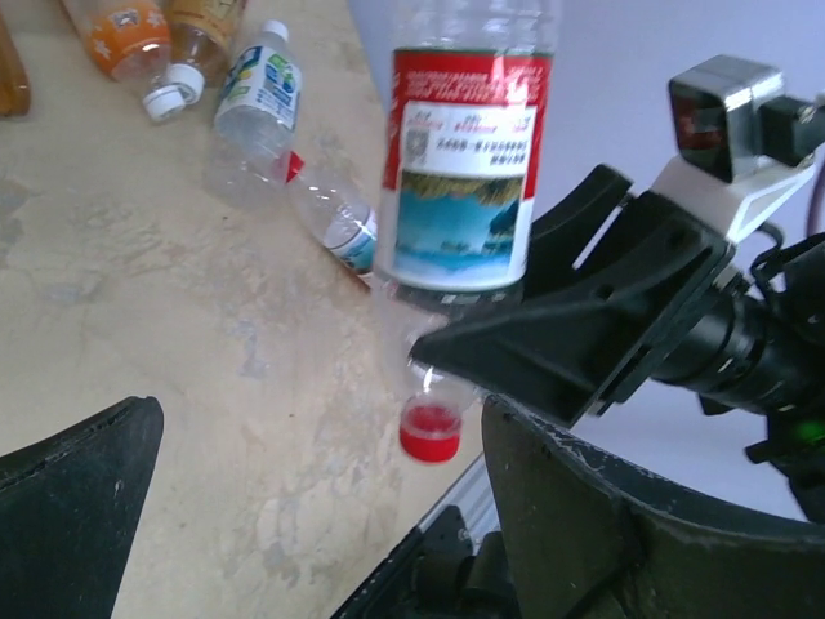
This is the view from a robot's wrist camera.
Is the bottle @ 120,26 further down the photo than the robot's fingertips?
No.
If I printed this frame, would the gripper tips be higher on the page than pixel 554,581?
Yes.
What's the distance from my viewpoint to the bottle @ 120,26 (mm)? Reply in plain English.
Depth: 413 mm.
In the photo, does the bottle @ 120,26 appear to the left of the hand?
yes
